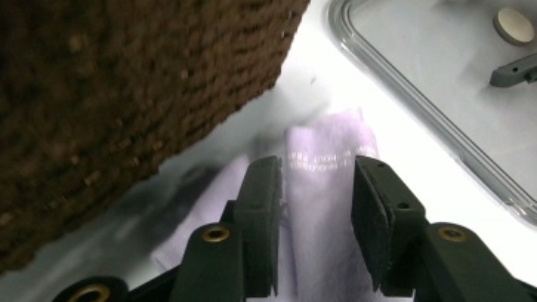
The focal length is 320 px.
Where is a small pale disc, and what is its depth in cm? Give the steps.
Position in the image: (512, 25)
Opposite edges: (499, 13), (528, 42)
Apparent span = √((528 - 499)² + (42 - 13)²) = 41 px
Actual span ≈ 3.3 cm
Distance = focal length × actual span / apparent span = 320 × 3.3 / 41 = 25.8 cm
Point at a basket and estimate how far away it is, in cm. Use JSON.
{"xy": [116, 67], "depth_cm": 7.5}
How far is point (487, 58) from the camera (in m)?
0.239
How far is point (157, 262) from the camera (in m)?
0.129
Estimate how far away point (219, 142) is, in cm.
15.6
